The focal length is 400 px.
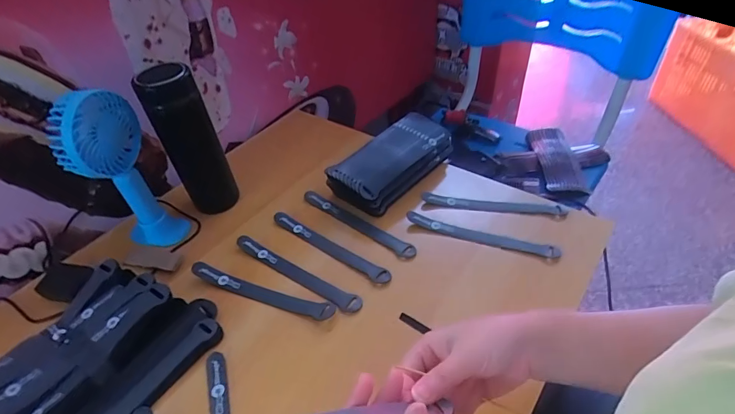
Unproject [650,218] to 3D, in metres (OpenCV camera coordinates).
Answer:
(1.134, 0.047, 1.620)

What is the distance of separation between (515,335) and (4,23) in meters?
0.70

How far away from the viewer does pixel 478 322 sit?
335 mm

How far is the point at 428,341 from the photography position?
33.5cm

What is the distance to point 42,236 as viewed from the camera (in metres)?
0.60

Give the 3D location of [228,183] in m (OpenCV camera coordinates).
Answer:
(-0.220, -0.038, 0.641)

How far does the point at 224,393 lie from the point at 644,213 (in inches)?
70.41

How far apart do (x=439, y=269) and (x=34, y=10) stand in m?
0.66

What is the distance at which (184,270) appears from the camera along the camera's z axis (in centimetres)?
54.0

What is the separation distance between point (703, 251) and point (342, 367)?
1.65 metres

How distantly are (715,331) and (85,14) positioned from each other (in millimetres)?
790

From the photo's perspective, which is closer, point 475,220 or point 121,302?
point 121,302

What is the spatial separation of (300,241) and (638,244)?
1377 mm

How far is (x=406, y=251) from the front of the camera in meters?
0.54

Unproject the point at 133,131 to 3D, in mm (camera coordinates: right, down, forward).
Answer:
(-335, -108, 579)

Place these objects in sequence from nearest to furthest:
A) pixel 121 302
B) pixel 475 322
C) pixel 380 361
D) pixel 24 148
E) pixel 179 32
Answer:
pixel 475 322, pixel 380 361, pixel 121 302, pixel 24 148, pixel 179 32

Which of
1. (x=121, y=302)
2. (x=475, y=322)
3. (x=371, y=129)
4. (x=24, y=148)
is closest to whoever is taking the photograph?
(x=475, y=322)

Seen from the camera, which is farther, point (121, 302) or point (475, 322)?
point (121, 302)

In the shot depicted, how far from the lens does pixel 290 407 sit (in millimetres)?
398

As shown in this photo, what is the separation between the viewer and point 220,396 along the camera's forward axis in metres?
0.41

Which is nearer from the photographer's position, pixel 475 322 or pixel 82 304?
pixel 475 322

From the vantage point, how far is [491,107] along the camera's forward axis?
156.6 cm

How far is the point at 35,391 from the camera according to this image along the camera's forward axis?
0.41 m
